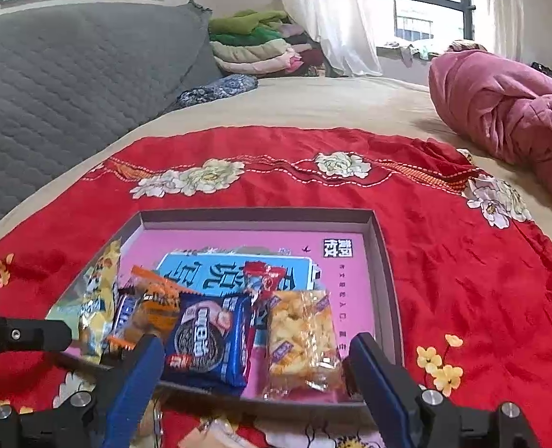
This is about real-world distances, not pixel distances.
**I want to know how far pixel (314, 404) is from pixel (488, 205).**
0.397 metres.

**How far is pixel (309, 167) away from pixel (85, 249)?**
0.359 metres.

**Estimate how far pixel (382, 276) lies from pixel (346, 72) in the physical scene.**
2.469 metres.

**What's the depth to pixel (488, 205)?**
0.368 metres.

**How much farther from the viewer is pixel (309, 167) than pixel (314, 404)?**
0.337 metres.

